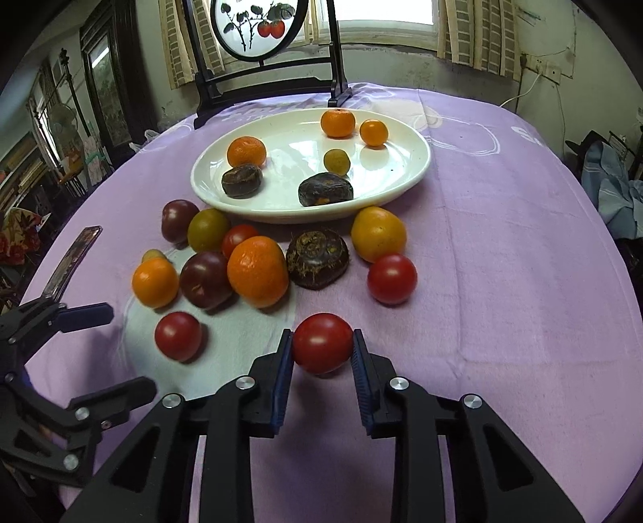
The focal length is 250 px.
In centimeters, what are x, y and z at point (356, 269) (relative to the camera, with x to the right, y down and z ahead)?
(2.3, -0.3, 16.8)

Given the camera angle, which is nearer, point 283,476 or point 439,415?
point 439,415

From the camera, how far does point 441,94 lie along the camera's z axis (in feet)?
1.360

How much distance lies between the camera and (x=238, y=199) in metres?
0.220

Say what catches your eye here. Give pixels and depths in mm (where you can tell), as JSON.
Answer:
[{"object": "red tomato", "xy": [322, 342], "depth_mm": 108}, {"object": "white oval plate", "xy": [406, 177]}]

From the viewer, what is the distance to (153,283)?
0.146m

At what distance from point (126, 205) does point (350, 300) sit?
1.191ft

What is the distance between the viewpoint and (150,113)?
3.483ft

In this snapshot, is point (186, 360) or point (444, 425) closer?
point (444, 425)

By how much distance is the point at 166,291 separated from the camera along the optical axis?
153mm

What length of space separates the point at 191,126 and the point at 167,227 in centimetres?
48.2

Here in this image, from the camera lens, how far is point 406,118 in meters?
0.323

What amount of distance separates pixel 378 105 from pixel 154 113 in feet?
5.248

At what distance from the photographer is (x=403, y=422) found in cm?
6.3

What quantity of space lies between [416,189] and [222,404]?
227 mm

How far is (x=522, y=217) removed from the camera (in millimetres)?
179

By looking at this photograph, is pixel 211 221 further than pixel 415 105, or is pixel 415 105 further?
pixel 415 105

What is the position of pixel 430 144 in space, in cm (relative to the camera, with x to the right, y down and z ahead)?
(13.8, -16.6, 26.6)
